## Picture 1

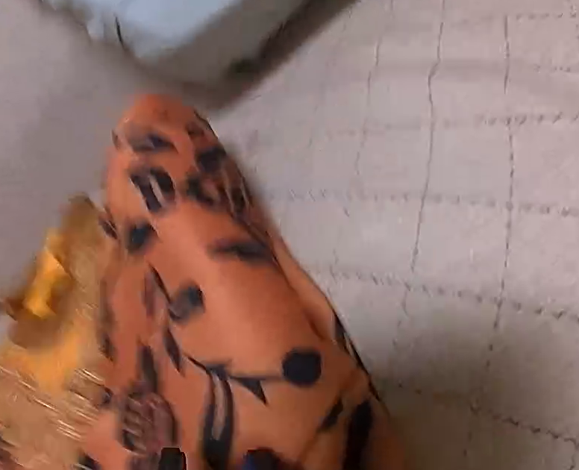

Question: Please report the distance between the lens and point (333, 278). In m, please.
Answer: 0.175

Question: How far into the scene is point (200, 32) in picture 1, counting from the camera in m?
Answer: 0.233

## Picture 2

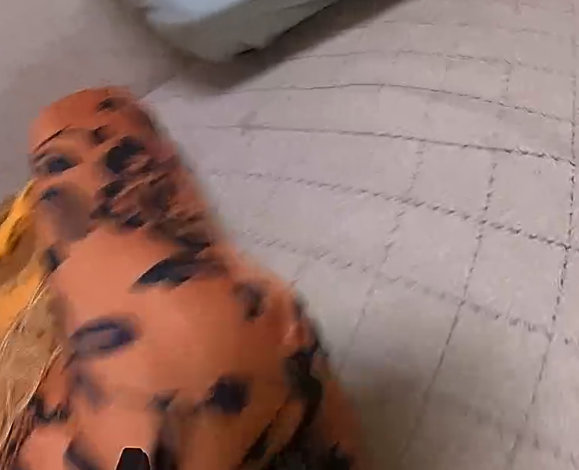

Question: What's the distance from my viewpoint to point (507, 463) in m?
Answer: 0.106

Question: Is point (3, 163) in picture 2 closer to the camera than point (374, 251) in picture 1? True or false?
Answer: False.

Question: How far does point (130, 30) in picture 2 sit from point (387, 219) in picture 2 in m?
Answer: 0.292

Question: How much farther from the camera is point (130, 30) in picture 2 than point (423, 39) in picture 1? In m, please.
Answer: 0.143

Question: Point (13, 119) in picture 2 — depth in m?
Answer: 0.378

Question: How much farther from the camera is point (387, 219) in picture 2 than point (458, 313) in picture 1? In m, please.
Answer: 0.044

